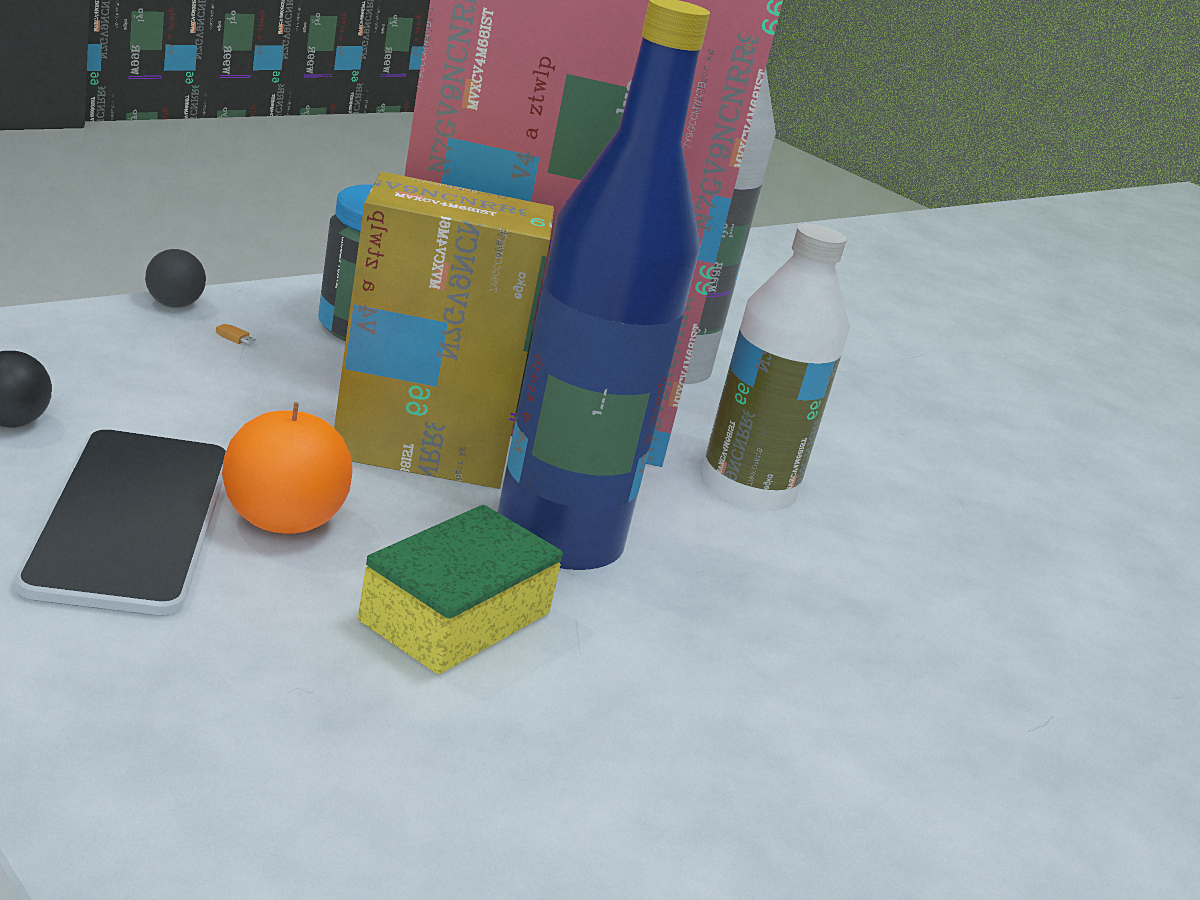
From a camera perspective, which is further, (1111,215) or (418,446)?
(1111,215)

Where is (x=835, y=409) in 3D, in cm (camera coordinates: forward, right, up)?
(105.9, 17.5, 3.0)

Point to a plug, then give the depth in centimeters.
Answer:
(234, 334), 95.0 centimeters

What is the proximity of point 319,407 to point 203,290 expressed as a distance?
15.1 centimetres

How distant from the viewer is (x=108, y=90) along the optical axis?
3429mm

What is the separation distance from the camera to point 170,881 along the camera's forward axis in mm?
541

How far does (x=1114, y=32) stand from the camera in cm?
379.5

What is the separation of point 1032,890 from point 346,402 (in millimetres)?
449

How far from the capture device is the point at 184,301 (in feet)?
3.174

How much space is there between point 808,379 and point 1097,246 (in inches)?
35.08

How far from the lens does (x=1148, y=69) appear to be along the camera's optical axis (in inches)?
147.54

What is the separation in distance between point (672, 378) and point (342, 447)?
0.232m

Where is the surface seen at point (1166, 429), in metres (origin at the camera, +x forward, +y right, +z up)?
(1.161, 0.460, 0.017)

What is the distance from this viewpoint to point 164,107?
3.548 metres

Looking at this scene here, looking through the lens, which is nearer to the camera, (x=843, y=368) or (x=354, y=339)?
(x=354, y=339)

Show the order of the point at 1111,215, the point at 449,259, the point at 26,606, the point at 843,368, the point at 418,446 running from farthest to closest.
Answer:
the point at 1111,215 > the point at 843,368 > the point at 418,446 > the point at 449,259 > the point at 26,606

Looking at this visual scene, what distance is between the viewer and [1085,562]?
92.6 cm

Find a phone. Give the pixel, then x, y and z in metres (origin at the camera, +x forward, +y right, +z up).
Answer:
(126, 525), at (0.726, -0.241, -0.038)

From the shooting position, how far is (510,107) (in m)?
0.819
